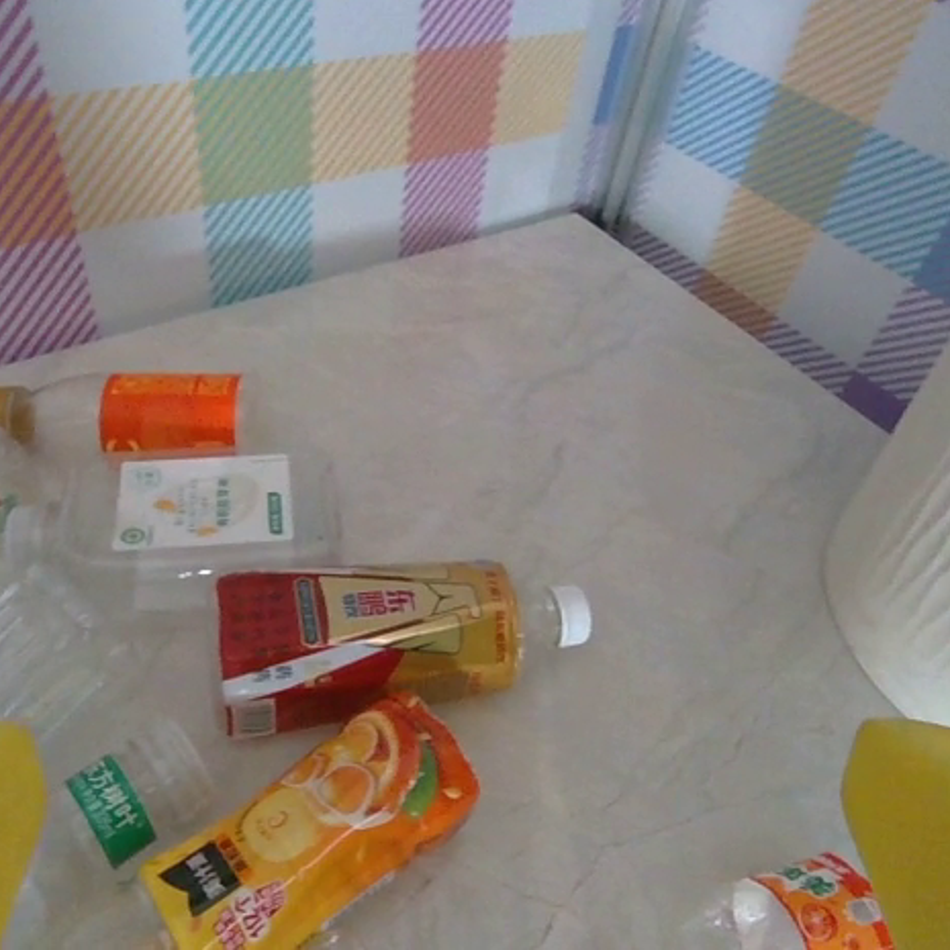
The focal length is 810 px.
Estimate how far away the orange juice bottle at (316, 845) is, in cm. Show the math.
Real span ≈ 5.2 cm
Opposite edges: (274, 784), (354, 900)
Apparent span = √((354 − 274)² + (900 − 784)²) = 141 px
Distance = focal length × real span / apparent span = 810 × 5.2 / 141 = 29.9 cm
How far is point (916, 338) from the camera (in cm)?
63.9
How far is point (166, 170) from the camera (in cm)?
53.1
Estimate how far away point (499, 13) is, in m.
0.61
